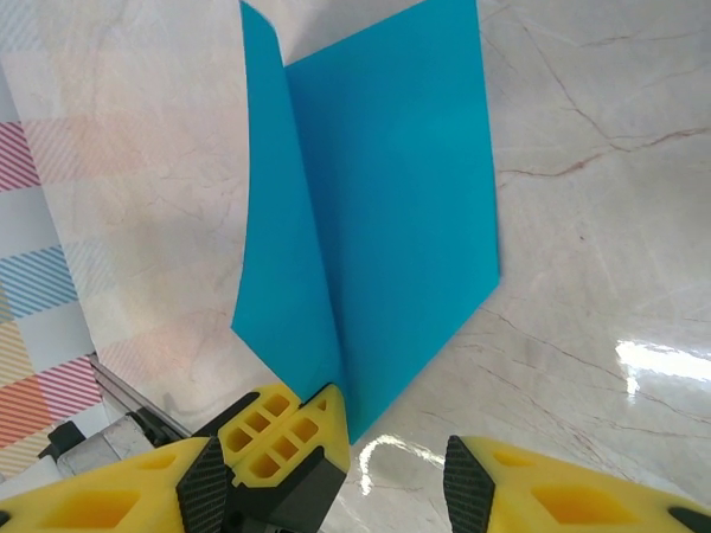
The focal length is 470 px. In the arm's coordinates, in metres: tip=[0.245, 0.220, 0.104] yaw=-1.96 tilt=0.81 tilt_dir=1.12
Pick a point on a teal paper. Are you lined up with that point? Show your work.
Teal paper: at (377, 146)
Spot straight below the gripper: (543, 309)
Gap right in the image ≈ -0.071 m
Gap up in the image ≈ 0.047 m
Image right, in the arm's axes = (cos(yaw), sin(yaw)) = (cos(-1.96), sin(-1.96)) = (-0.379, -0.925)
Image up, in the arm's axes = (-sin(yaw), cos(yaw)) = (0.925, -0.379)
Move = gap right * image right + gap up * image up = -0.071 * (-0.379, -0.925) + 0.047 * (0.925, -0.379) = (0.070, 0.048) m
New position = tip + move = (0.245, 0.220) + (0.070, 0.048) = (0.315, 0.268) m
Length of the move = sqrt(0.070^2 + 0.048^2) = 0.085 m
Lined up (within 0.02 m)? 0.085 >= 0.02, so no
